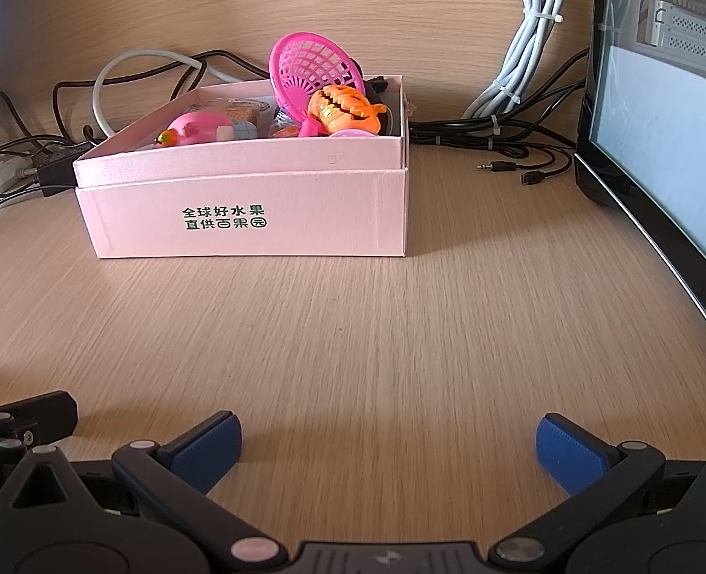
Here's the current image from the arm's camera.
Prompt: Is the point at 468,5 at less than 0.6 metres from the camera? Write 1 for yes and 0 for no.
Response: 1

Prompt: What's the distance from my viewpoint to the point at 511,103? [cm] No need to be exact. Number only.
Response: 36

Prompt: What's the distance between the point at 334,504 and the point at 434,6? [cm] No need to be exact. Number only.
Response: 39

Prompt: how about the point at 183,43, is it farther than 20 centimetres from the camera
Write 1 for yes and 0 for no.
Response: 1

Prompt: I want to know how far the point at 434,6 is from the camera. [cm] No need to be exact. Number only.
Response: 35

